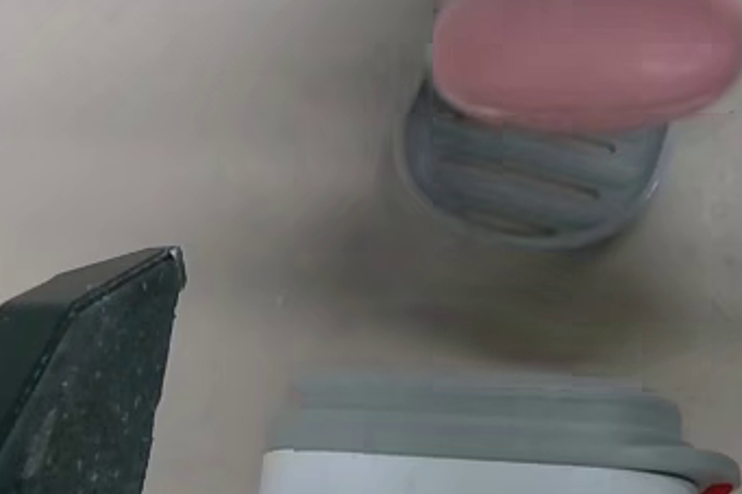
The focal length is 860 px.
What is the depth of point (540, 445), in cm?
11.8
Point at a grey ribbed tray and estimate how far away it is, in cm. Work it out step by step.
Position in the image: (534, 159)
Opposite edges: (401, 143), (648, 197)
Apparent size = sqrt((648 - 401)^2 + (197 - 143)^2) = 253 px
Actual size ≈ 5.3 cm
Depth = focal length * actual size / apparent size = 860 * 5.3 / 253 = 18.0 cm
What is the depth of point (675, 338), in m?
0.160
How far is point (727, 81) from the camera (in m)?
0.114
